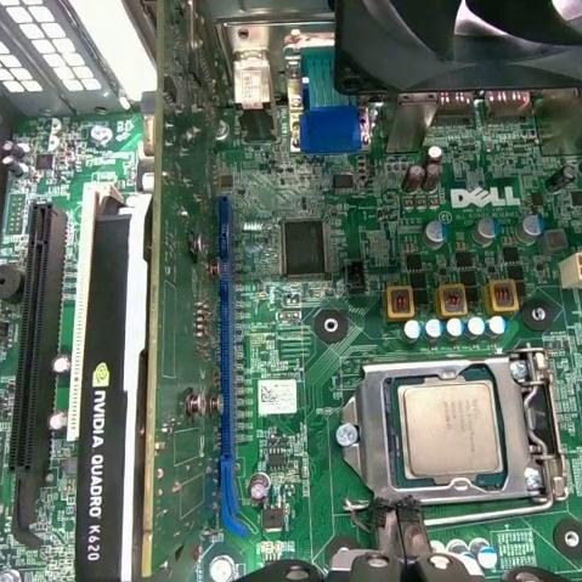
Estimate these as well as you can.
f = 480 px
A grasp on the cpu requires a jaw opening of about 31 mm.
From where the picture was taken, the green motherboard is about 181 mm away.
